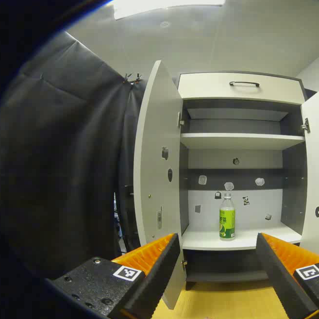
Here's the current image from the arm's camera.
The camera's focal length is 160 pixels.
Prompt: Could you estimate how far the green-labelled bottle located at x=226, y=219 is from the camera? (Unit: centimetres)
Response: around 48 cm

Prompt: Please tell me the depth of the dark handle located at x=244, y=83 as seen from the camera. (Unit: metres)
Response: around 0.45 m

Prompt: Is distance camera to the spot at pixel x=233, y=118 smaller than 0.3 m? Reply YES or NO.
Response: NO

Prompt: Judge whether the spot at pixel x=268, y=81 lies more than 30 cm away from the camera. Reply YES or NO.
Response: YES

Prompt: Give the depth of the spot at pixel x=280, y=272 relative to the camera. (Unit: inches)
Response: around 2 in

